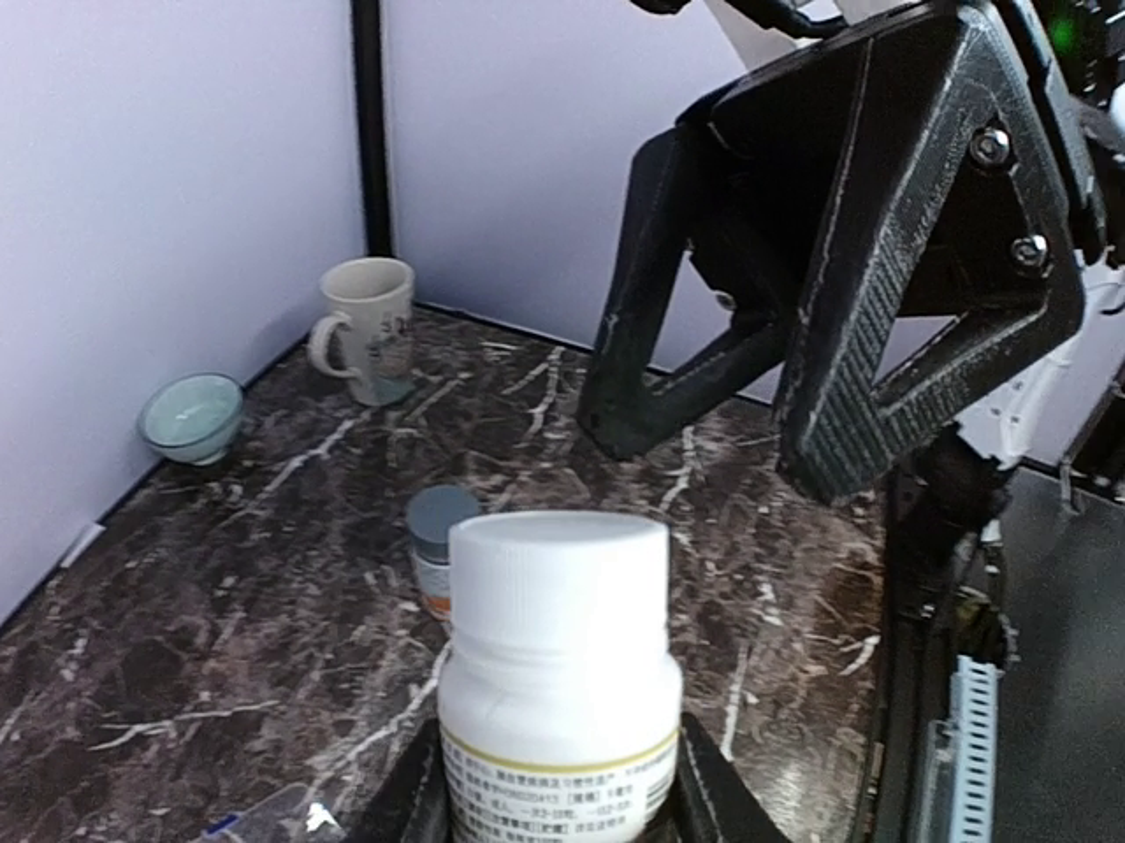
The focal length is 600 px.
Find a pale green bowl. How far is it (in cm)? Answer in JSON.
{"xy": [190, 415], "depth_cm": 55.8}
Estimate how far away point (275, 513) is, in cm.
52.0
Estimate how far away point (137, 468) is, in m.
0.54
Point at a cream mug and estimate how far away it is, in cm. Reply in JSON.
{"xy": [366, 329], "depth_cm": 56.3}
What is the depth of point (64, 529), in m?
0.46
